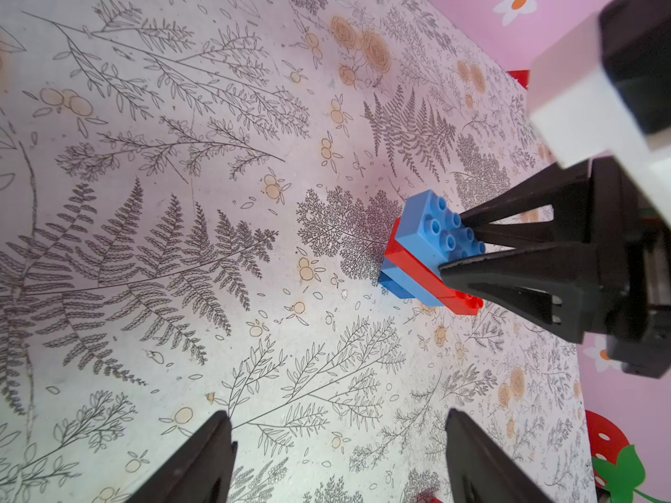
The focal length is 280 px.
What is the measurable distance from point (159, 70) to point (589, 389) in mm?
765

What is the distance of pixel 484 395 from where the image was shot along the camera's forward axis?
1.030 ft

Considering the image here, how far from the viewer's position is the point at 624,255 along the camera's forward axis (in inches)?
4.42

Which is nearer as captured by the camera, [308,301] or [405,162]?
[308,301]

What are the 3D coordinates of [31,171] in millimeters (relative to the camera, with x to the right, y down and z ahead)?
(-142, -35, 136)

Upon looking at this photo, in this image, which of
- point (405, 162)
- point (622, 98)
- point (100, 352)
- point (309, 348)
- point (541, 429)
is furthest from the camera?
point (541, 429)

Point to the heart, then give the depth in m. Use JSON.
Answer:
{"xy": [419, 261], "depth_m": 0.188}

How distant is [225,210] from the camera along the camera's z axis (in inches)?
7.22

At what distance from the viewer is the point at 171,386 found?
0.153 metres

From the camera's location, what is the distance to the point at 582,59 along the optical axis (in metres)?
0.076

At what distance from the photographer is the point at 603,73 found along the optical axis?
7.0 cm

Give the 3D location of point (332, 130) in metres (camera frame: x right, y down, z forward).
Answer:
(-0.002, -0.096, 0.244)

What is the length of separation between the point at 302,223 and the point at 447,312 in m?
0.187

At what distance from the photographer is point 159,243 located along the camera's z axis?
0.160 metres

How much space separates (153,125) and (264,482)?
21.1 cm

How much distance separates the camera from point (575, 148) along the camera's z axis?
8.6cm

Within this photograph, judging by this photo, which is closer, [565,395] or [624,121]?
[624,121]

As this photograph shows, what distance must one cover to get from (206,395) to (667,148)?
21.0cm
